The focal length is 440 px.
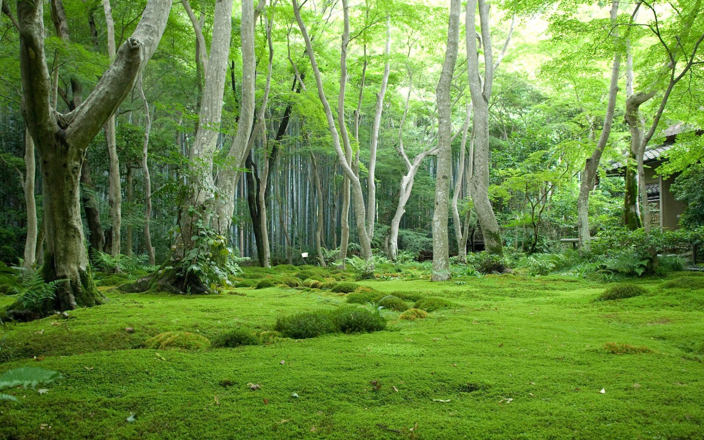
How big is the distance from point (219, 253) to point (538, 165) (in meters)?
13.1

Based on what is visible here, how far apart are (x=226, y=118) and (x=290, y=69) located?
3219 millimetres

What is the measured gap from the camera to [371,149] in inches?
559

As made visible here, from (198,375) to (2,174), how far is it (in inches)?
508

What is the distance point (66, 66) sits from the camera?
748cm

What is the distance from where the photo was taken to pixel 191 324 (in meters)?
3.35

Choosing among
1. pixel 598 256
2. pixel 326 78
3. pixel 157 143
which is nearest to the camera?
pixel 598 256

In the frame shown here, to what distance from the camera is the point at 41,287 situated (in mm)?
3189

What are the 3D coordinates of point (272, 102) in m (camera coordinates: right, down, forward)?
(-2.69, -3.93, 14.75)

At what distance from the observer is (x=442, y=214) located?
8259 millimetres

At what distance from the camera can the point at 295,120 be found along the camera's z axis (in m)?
17.6

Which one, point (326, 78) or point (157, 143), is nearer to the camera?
point (157, 143)

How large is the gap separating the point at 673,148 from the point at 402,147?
28.4 feet

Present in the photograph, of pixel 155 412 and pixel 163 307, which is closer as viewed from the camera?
pixel 155 412

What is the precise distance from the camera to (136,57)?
3412mm

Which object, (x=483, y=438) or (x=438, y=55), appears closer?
(x=483, y=438)

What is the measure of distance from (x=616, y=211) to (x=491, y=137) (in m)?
7.06

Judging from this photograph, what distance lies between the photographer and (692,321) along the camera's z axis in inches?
152

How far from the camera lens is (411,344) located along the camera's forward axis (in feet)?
10.2

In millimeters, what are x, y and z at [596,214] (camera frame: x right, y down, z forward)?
(9116, -182, 16627)

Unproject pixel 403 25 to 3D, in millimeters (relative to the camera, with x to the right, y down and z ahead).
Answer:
(1637, -6238, 14247)

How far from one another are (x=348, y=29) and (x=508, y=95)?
11.0m

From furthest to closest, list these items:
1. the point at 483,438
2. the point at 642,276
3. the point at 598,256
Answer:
1. the point at 598,256
2. the point at 642,276
3. the point at 483,438
